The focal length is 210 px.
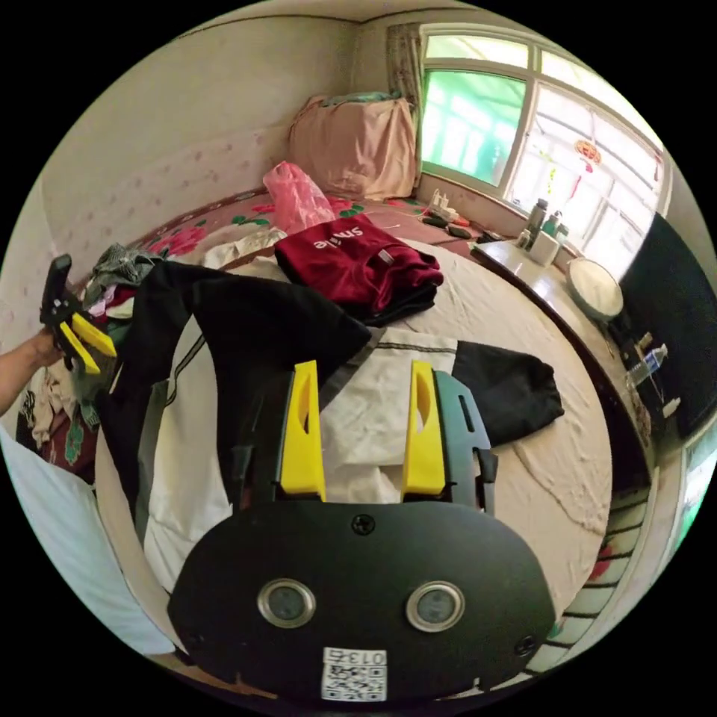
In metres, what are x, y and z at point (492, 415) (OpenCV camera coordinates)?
(0.192, 0.075, 0.264)

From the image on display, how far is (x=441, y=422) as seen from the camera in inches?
3.12

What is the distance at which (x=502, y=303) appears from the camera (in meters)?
0.46

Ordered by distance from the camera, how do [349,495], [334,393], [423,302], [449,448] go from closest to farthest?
[449,448]
[349,495]
[334,393]
[423,302]

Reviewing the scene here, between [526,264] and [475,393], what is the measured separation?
71.6 cm

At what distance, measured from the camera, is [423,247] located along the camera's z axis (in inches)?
22.28

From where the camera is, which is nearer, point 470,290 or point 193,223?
point 470,290

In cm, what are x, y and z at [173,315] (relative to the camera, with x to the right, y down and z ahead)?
(-31.6, -8.2, 26.6)

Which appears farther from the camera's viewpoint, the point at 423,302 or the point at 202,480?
the point at 423,302

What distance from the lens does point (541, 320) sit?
0.45 m

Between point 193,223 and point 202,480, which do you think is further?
point 193,223

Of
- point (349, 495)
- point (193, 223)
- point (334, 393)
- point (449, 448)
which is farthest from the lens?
point (193, 223)

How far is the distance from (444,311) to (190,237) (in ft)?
4.43

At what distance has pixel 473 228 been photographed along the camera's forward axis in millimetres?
908

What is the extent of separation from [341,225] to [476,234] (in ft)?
2.84

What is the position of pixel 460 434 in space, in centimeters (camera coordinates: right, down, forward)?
(3.9, 2.8, 7.4)

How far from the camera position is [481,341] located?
37.3 cm

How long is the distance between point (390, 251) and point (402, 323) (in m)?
0.13

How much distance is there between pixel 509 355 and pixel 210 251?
911mm

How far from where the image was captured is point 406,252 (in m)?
0.33

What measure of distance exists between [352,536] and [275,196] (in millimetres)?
867

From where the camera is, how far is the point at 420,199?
114.3 cm

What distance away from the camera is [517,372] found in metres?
0.32
